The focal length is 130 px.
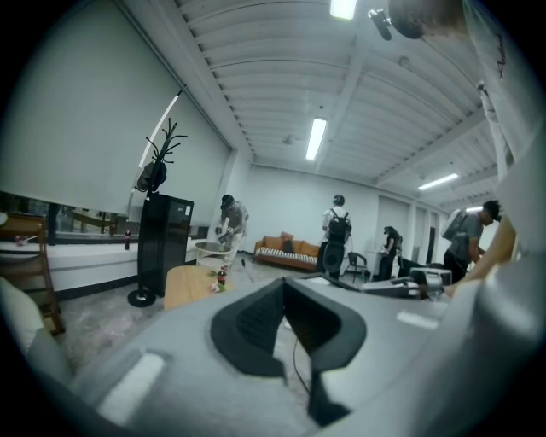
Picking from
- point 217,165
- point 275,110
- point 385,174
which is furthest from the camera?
point 385,174

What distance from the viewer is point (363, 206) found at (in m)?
3.477

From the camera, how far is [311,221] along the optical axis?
11.652 ft

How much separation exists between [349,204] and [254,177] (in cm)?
295.1

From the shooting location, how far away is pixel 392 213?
3428mm

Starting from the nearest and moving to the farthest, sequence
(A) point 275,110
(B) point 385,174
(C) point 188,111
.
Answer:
(C) point 188,111 → (A) point 275,110 → (B) point 385,174

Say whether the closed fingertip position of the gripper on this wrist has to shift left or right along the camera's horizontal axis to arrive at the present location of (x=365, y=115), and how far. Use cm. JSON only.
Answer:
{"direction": "right", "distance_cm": 139.1}

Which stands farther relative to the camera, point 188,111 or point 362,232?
point 362,232

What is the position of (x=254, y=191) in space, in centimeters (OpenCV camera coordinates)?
(-70.5, -70.8, 375.8)

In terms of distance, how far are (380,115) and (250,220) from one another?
373.8 cm

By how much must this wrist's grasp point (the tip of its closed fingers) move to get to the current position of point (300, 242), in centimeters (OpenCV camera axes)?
(59.1, 68.5, 326.0)

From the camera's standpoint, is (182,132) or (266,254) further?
(266,254)

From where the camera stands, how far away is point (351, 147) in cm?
239.3

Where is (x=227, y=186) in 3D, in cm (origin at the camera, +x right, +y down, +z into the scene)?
(-116.2, -65.9, 278.2)

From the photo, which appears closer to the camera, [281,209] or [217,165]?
[217,165]

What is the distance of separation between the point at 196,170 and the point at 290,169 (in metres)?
2.535

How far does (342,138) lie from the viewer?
2.226m

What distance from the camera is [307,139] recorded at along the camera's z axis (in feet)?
8.398

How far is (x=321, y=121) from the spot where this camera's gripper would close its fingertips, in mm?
2117

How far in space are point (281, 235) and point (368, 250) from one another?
257.9 centimetres

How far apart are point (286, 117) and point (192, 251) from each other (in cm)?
295.8

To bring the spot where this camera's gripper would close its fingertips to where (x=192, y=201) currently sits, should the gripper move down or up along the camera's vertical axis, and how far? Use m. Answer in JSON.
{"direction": "up", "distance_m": 0.217}

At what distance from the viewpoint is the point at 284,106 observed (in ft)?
5.920

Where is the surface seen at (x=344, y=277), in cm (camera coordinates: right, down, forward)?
(169.4, 161.2, 291.3)

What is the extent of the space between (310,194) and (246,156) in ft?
6.890

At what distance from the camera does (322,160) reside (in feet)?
9.687

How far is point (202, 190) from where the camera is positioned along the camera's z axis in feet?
7.464
